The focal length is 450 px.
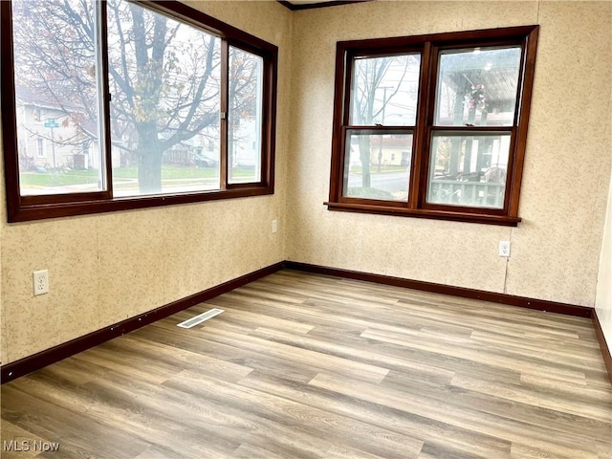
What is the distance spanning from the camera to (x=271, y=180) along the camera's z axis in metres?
4.07

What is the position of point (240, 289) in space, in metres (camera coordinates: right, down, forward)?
(-0.55, 0.50, 3.73)

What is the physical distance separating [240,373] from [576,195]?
8.91 ft

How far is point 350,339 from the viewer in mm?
2760

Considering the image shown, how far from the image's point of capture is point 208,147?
335cm

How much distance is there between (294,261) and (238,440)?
274cm

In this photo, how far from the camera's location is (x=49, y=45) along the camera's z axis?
2164 mm

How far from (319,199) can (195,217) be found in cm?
140

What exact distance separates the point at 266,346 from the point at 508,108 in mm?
2585

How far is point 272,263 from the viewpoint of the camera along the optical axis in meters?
4.26

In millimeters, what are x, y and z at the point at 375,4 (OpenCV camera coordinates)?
(587, -1906, 3787)

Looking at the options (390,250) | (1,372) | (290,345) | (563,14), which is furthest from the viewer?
(390,250)

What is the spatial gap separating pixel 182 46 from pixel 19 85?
1188mm

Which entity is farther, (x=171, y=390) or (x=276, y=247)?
(x=276, y=247)

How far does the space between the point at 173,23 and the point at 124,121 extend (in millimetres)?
766

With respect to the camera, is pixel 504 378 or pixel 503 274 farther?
pixel 503 274

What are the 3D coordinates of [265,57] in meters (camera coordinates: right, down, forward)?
(-0.35, -1.49, 3.88)

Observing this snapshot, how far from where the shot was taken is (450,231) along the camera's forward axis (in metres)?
3.71

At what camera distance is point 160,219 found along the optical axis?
2.87 meters

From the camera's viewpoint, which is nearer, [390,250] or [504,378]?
[504,378]

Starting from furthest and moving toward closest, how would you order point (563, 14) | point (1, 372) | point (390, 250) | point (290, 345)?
point (390, 250) > point (563, 14) > point (290, 345) > point (1, 372)

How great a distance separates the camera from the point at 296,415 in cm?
193

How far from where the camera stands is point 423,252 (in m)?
3.84
